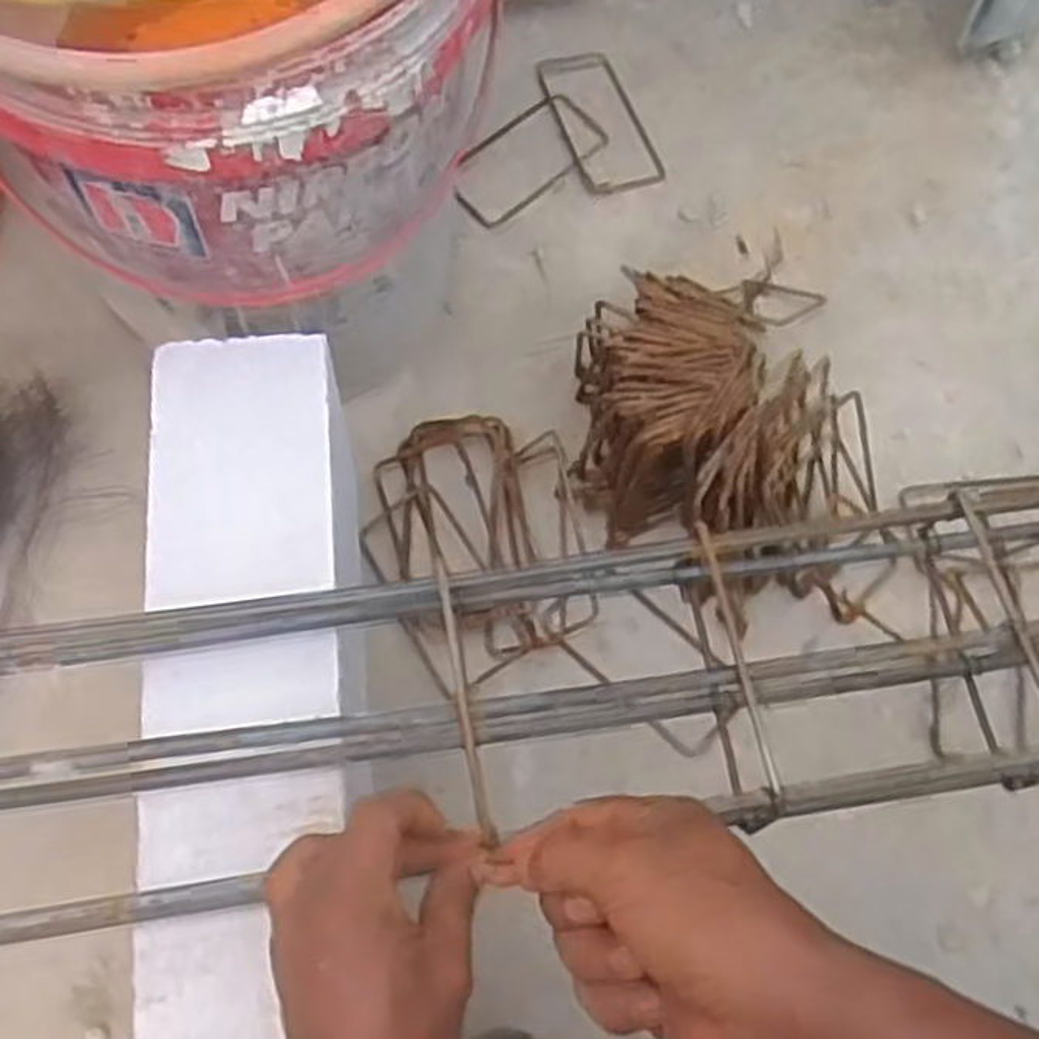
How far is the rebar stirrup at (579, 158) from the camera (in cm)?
97.8
